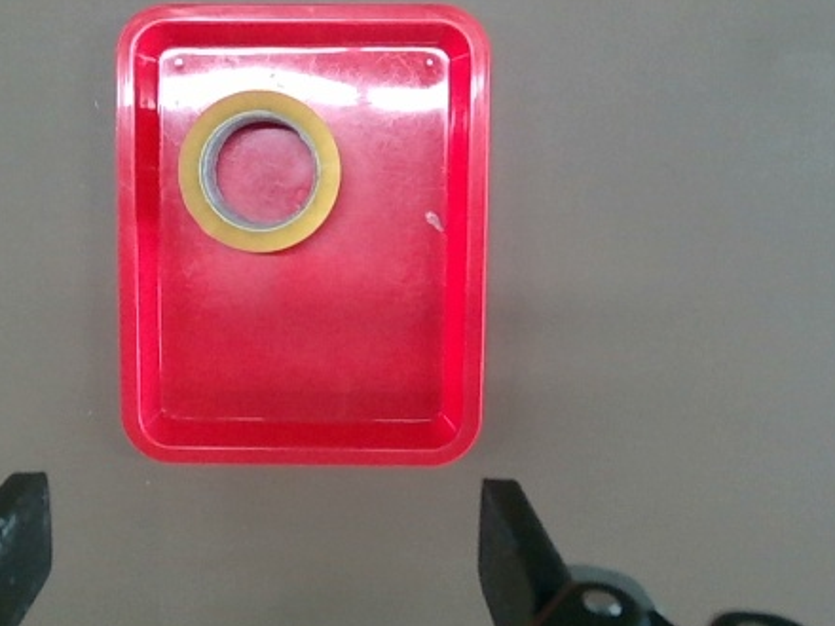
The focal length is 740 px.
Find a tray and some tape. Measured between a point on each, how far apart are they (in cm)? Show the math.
Tray: pixel (329, 348), depth ≈ 56.1 cm
Tape: pixel (253, 107), depth ≈ 50.0 cm
Gap in the image plane ≈ 18.1 cm
Depth gap = 56.1 − 50.0 = 6.1 cm
Total distance = √(gap in the image plane² + depth gap²) = √(18.1² + 6.1²) = 19.1 cm
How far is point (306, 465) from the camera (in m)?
0.569
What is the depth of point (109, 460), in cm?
57.2
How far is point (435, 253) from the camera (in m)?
0.553
